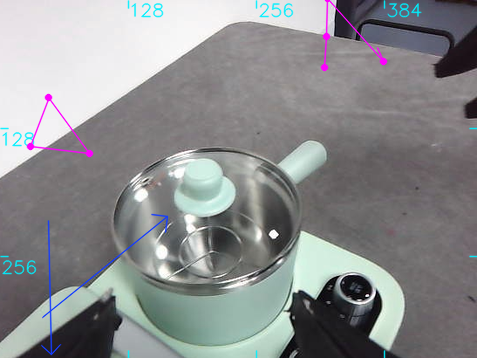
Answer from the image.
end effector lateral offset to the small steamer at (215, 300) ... right by 0.7 centimetres
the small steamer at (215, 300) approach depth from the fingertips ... 14.2 centimetres
